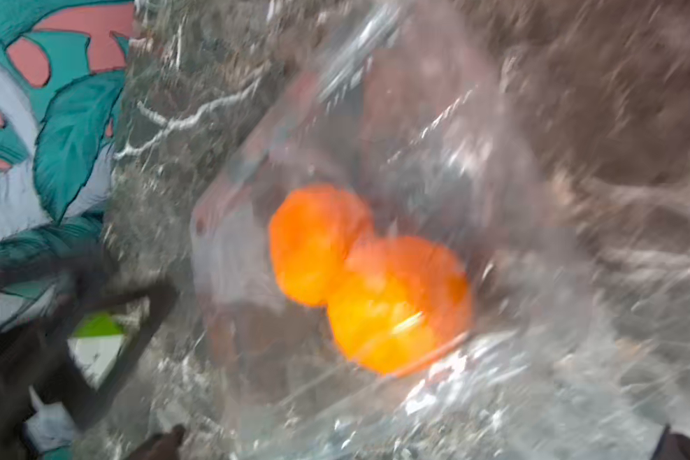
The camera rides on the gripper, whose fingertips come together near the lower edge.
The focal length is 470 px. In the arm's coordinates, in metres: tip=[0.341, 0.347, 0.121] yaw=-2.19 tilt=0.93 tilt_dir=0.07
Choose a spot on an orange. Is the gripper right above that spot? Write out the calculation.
Orange: pixel (398, 306)
Going straight down, the gripper lands at: (600, 384)
Error right in the picture ≈ -0.055 m
Error up in the picture ≈ 0.026 m
Picture right, in the arm's axes = (cos(yaw), sin(yaw)) = (cos(-2.19), sin(-2.19)) = (-0.580, -0.814)
Picture up, in the arm's axes = (-sin(yaw), cos(yaw)) = (0.814, -0.580)
Move = error right × picture right + error up × picture up = -0.055 × (-0.580, -0.814) + 0.026 × (0.814, -0.580) = (0.053, 0.030) m
Goal = tip + move = (0.341, 0.347) + (0.053, 0.030) = (0.394, 0.377) m
Distance to move = √(0.053² + 0.030²) = 0.061 m
Lined up (within 0.02 m)? 0.061 ≥ 0.02, so no
